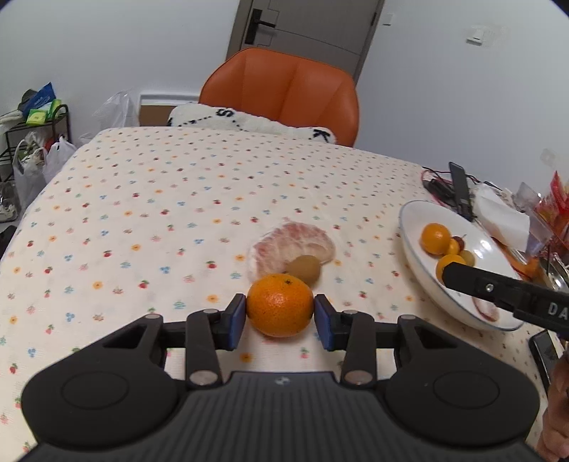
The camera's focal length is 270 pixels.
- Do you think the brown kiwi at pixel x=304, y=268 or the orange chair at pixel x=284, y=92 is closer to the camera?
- The brown kiwi
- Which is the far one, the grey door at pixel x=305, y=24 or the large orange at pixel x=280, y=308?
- The grey door
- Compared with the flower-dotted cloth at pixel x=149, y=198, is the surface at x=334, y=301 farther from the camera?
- No
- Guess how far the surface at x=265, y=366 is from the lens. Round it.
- 15 cm
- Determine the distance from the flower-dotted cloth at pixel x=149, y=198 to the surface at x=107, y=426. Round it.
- 24 cm
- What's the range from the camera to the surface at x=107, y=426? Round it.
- 4 cm
